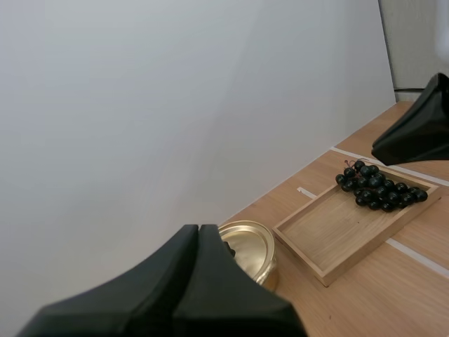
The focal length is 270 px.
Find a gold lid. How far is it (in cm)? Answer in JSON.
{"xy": [251, 240], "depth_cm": 48.5}
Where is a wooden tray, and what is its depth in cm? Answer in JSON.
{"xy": [331, 233], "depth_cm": 50.0}
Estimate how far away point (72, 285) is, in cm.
58.7
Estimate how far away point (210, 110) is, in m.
0.588
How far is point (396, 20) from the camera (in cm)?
67.9
